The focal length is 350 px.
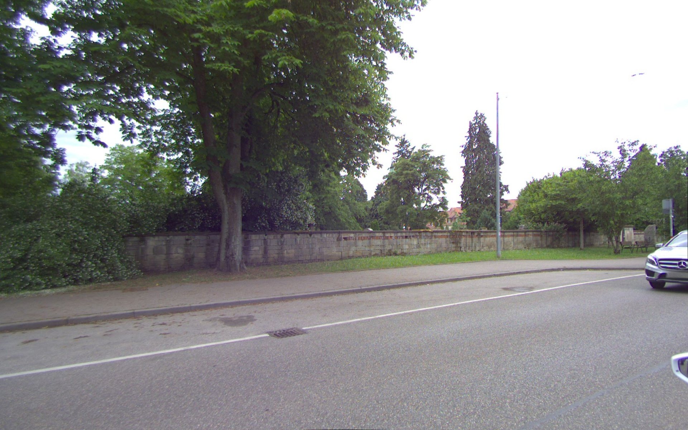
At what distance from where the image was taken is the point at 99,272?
387 inches

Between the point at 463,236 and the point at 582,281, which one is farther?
the point at 463,236

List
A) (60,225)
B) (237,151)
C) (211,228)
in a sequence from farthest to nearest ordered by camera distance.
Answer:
(211,228)
(237,151)
(60,225)

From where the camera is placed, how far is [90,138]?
31.6ft

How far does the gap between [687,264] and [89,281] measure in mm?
15698

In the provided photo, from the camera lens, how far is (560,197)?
24.8 metres

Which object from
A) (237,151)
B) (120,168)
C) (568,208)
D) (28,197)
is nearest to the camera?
(28,197)

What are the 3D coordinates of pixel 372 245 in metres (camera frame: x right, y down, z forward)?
(1.27, 1.37, 17.57)

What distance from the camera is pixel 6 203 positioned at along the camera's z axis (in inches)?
385

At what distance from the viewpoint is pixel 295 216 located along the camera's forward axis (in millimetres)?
16365

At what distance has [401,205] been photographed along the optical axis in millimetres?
52143

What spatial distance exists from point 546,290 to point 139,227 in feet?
42.1

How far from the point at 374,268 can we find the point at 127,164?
50.3 metres

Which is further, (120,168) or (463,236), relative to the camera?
(120,168)

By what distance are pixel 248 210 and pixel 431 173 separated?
4238 centimetres

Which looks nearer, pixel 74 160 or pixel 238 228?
pixel 238 228

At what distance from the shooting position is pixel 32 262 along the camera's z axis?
28.6 feet

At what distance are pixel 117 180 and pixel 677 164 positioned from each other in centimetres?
6067

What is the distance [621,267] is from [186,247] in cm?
1724

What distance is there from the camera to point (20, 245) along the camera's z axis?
852 centimetres

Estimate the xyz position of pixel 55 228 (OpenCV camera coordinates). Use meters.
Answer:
(-7.45, 0.28, 9.04)

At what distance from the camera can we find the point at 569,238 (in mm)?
29871

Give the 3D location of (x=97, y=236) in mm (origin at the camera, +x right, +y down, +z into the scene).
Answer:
(-6997, 502, 9906)
